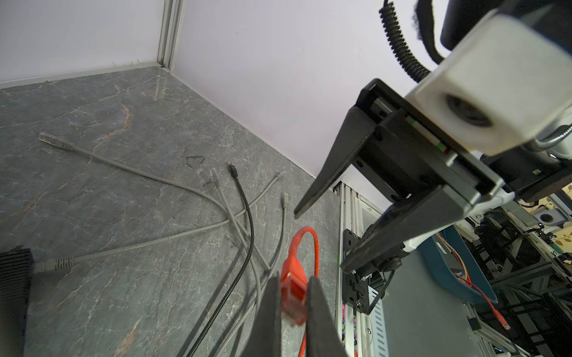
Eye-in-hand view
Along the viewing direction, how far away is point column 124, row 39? About 51.8cm
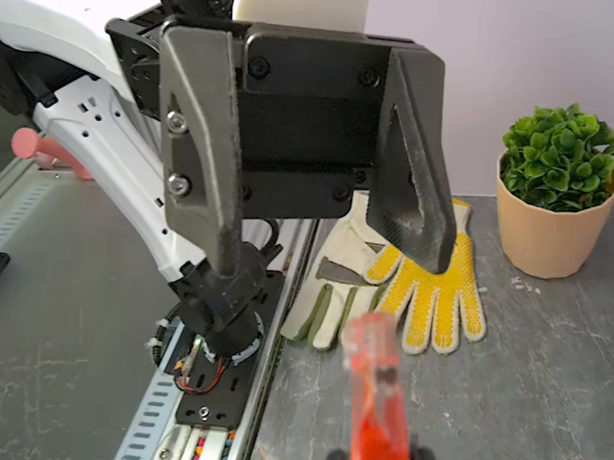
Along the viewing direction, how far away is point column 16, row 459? About 60.2cm
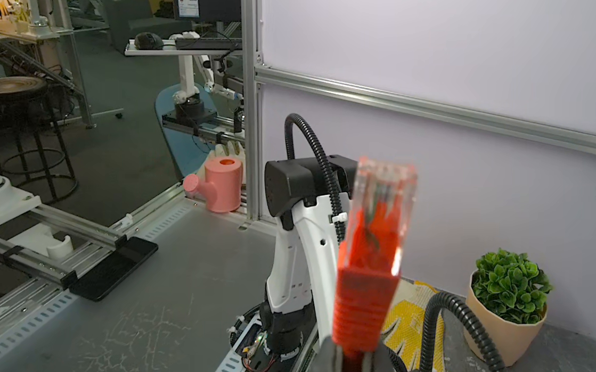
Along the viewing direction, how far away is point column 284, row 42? About 77.8cm
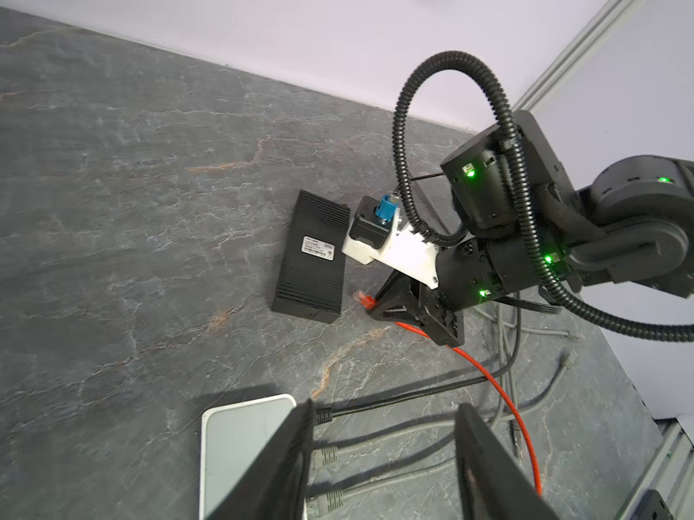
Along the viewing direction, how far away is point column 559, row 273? About 19.9cm
